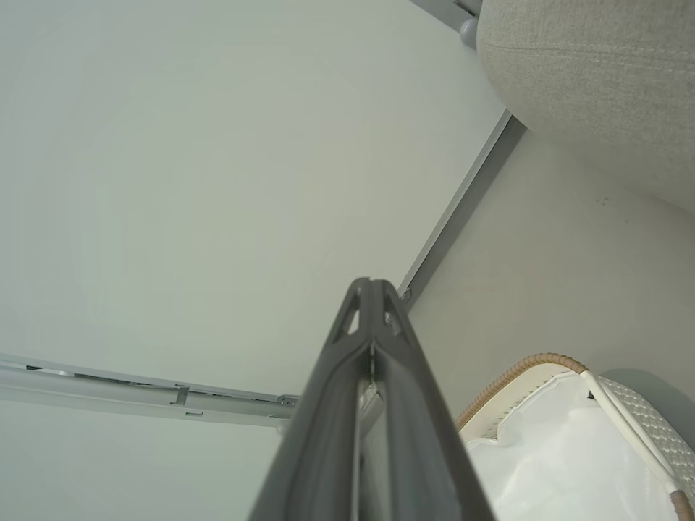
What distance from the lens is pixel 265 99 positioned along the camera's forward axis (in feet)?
1.952

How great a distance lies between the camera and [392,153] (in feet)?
2.213

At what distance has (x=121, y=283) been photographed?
2.400ft

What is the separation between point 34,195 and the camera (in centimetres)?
61.0

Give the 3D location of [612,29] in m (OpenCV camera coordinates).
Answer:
(0.157, -0.137, 0.197)

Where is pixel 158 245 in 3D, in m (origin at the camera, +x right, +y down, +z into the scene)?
(-0.368, -0.029, 0.702)

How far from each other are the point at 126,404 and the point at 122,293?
0.238 m

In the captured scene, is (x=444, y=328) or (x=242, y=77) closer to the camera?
(x=242, y=77)

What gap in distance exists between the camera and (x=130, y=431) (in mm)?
716

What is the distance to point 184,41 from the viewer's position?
53.6cm

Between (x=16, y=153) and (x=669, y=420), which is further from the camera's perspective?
(x=16, y=153)

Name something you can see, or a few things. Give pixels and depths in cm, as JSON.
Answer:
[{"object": "basket", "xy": [650, 433], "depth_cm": 28.1}]

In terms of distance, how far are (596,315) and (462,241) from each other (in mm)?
354

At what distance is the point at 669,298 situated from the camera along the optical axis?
0.405m

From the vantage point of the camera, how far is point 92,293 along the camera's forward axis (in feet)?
2.402

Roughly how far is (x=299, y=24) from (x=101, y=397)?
0.844 m

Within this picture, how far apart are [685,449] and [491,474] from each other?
0.235 m

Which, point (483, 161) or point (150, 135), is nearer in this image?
point (150, 135)
